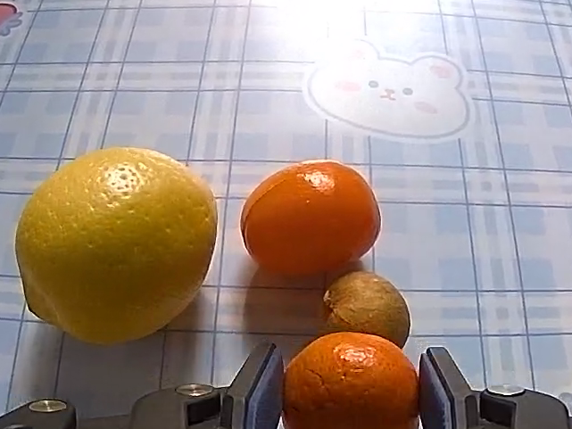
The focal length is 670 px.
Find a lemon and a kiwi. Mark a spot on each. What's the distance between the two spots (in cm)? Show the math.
Lemon: pixel (116, 243), depth ≈ 16.6 cm
Kiwi: pixel (368, 309), depth ≈ 18.6 cm
Offset across the image ≈ 6.8 cm
Depth offset = 18.6 - 16.6 = 2.0 cm
Straight-line distance = √(offset across the image² + depth offset²) = √(6.8² + 2.0²) = 7.1 cm
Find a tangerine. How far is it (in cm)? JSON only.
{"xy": [352, 402], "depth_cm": 13.5}
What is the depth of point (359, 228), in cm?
20.2
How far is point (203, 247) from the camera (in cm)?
18.6
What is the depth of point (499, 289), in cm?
22.0
